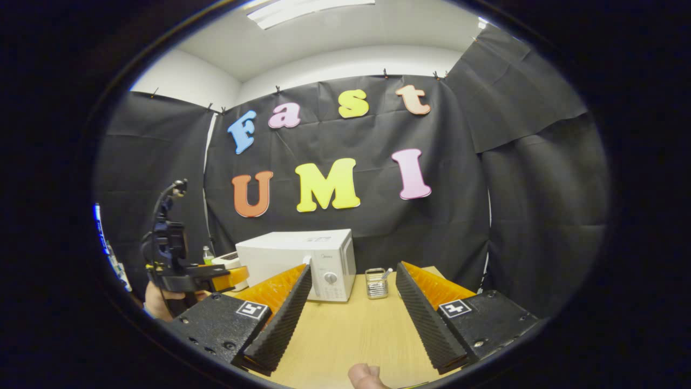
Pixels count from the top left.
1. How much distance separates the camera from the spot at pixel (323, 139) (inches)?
Roughly 37.0 in from the viewpoint.
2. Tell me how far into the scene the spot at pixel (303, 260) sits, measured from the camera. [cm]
Approximately 51.3 cm.
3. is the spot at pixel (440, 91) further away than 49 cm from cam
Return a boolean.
True
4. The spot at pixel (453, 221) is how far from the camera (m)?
It's roughly 0.776 m from the lens.
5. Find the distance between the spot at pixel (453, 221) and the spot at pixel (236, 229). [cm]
Close to 127.9 cm.
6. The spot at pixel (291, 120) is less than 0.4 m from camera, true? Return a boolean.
False
